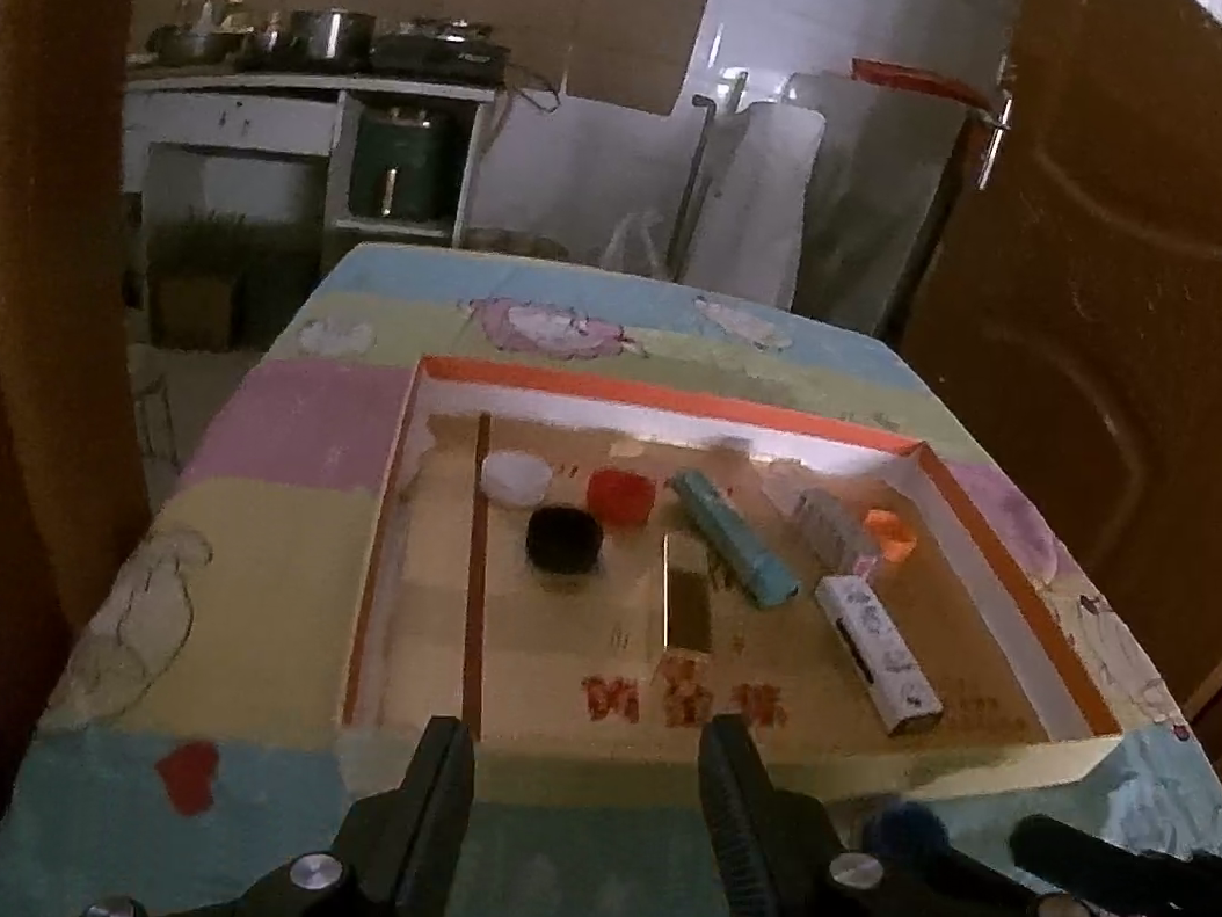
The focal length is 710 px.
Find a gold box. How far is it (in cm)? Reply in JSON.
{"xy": [688, 605], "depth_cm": 25.6}
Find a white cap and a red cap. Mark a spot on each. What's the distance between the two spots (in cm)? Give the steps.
White cap: pixel (516, 475), depth ≈ 30.4 cm
Red cap: pixel (620, 495), depth ≈ 30.9 cm
Offset in the image plane ≈ 4.6 cm
Depth offset = 30.9 − 30.4 = 0.5 cm
Distance = √(offset in the image plane² + depth offset²) = √(4.6² + 0.5²) = 4.6 cm
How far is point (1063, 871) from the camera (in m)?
0.17
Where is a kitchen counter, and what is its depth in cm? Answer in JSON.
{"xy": [299, 89], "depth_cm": 128.8}
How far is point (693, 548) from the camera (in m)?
0.28
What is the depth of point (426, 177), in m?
1.53
